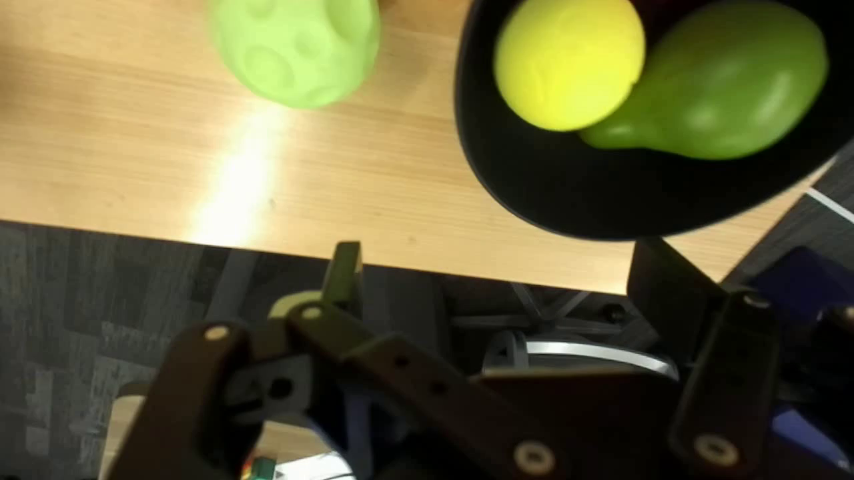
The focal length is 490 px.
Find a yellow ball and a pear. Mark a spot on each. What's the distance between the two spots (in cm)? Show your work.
Yellow ball: pixel (570, 63), depth ≈ 17.3 cm
Pear: pixel (724, 87), depth ≈ 17.4 cm
Difference in the image plane ≈ 5.5 cm
Depth difference = 17.4 − 17.3 = 0.1 cm
Distance = √(difference in the image plane² + depth difference²) = √(5.5² + 0.1²) = 5.5 cm
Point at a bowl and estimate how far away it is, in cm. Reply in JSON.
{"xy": [614, 201], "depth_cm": 22.8}
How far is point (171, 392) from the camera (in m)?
0.09
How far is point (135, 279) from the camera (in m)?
1.61
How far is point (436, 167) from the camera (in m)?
0.28
